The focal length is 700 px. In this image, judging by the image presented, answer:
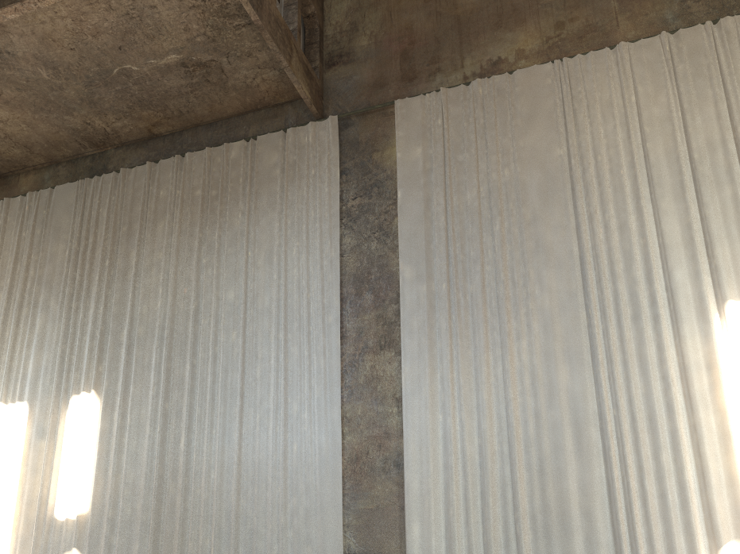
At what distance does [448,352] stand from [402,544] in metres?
2.65

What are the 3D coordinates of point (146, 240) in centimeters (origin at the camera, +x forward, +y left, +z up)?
(1225, 384, 62)

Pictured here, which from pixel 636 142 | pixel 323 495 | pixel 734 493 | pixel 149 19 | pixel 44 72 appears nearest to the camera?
pixel 734 493

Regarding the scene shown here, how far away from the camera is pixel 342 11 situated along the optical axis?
43.2 ft

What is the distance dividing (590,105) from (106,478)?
29.9ft

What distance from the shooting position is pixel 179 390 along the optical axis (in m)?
10.8

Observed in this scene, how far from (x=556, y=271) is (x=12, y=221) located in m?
10.3

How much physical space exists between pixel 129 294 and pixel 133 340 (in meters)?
0.87

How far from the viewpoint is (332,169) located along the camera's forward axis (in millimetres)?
11571

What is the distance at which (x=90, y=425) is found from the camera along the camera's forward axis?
11.0 meters

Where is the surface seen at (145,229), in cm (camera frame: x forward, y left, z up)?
(1242, 390, 80)

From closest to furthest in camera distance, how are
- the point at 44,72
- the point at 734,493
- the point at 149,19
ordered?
1. the point at 734,493
2. the point at 149,19
3. the point at 44,72

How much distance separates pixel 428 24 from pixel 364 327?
5423 millimetres

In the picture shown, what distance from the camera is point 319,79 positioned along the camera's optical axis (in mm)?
12422

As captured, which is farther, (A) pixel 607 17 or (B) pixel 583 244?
(A) pixel 607 17

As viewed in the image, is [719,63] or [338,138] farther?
[338,138]

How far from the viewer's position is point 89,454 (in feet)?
35.5

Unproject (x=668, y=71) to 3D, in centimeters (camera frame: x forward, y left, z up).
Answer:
(1028, -419, 286)

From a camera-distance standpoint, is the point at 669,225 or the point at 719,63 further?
the point at 719,63

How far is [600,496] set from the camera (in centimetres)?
811

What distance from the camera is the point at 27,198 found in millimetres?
13708

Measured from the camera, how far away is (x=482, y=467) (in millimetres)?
8698

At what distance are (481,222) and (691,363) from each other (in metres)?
3.48
